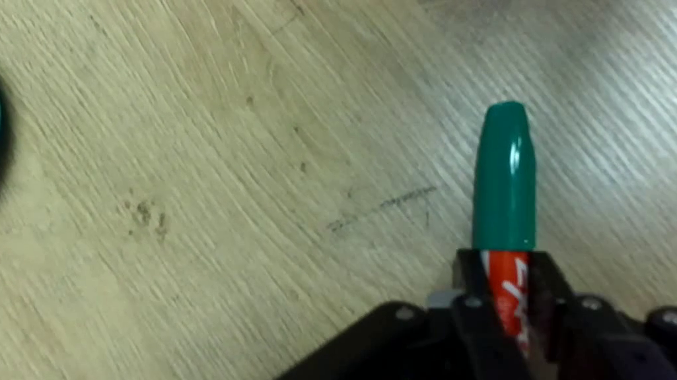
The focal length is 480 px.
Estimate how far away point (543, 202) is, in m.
0.172
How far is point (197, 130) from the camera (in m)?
0.190
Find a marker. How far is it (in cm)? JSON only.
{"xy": [504, 177], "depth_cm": 16.0}
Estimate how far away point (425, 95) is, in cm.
18.0
